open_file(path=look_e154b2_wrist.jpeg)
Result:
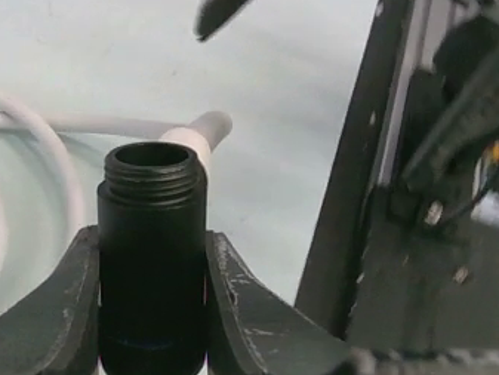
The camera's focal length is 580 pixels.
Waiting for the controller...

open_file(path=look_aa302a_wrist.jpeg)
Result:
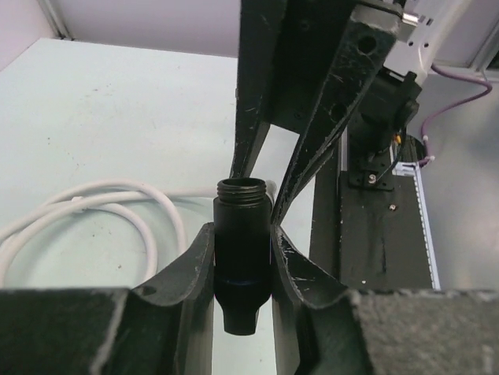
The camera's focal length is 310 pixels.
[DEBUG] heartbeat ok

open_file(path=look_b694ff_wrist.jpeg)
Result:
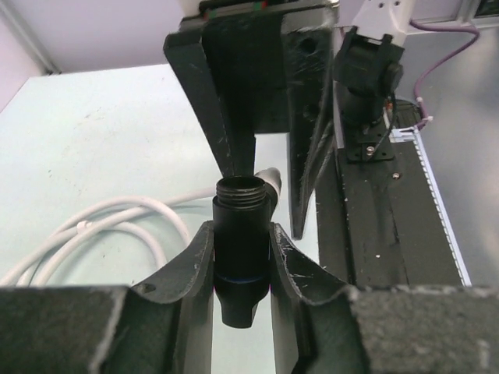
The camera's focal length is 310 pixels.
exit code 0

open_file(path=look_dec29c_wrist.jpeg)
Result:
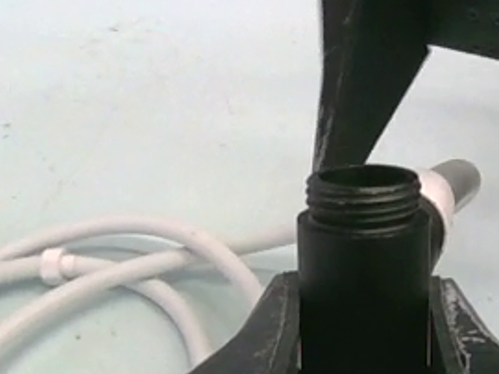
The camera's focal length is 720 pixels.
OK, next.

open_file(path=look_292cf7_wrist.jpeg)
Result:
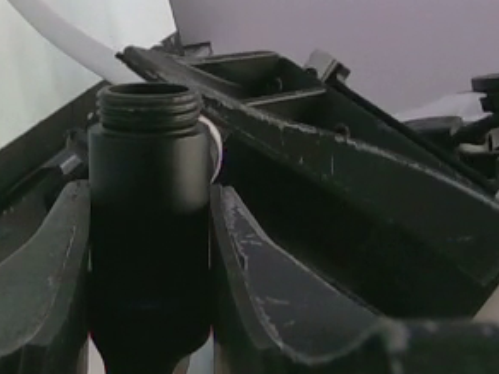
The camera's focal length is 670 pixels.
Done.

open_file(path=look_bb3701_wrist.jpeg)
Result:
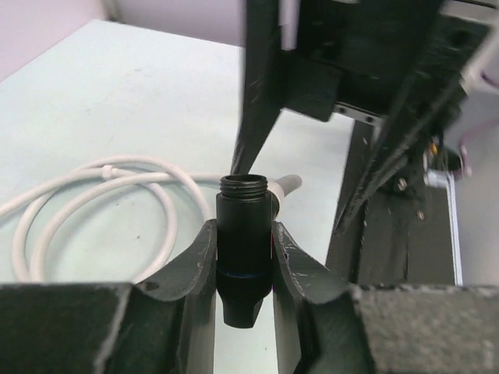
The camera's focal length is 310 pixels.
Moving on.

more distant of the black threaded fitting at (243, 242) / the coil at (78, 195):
coil
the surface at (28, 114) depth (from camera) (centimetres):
56
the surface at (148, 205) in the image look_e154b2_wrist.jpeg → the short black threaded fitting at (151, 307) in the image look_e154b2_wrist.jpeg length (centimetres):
2
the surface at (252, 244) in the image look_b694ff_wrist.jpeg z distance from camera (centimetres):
13
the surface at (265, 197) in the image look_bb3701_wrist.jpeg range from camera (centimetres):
13
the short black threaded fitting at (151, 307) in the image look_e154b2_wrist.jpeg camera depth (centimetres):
13
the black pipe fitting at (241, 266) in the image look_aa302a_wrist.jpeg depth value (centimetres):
13
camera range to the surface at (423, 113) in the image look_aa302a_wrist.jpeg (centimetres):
60
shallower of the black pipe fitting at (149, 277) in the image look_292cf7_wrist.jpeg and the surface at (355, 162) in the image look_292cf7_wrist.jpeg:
black pipe fitting at (149, 277) in the image look_292cf7_wrist.jpeg
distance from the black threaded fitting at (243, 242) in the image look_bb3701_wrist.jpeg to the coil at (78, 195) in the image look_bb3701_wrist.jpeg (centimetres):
39
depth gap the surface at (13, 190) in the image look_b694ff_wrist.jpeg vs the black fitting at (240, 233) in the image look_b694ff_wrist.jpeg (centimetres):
42
